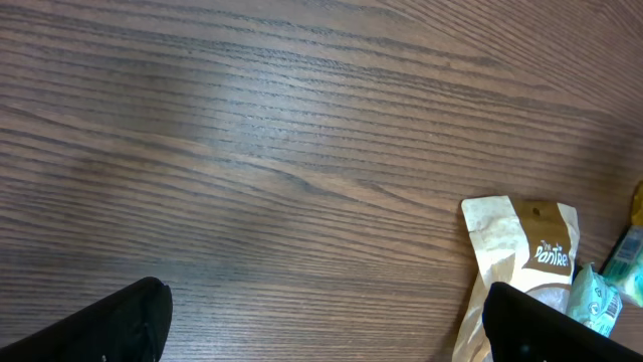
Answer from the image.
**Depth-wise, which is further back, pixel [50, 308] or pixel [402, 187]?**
Farther: pixel [402, 187]

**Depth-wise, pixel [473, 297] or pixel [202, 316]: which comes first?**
That would be pixel [202, 316].

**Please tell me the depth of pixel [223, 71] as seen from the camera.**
Roughly 191mm.

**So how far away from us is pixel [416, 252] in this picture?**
That's 264mm.

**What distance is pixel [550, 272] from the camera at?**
Its depth is about 272mm.

